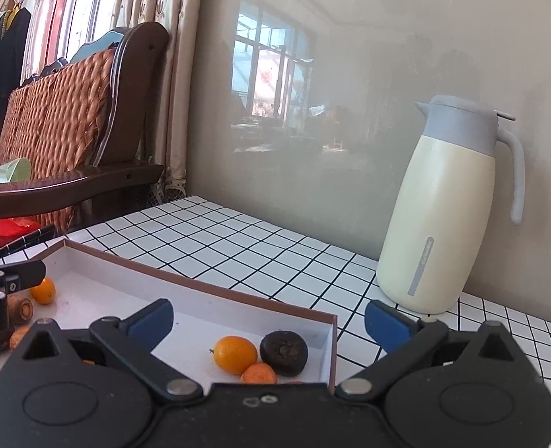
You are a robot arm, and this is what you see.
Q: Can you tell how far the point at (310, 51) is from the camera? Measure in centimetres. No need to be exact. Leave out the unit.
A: 48
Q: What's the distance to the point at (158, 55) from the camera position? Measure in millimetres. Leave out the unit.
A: 566
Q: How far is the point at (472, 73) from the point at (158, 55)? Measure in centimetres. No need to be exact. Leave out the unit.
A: 63
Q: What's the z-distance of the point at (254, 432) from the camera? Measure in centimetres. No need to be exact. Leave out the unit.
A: 4
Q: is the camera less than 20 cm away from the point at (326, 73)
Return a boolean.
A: false
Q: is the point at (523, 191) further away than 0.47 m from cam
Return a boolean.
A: false
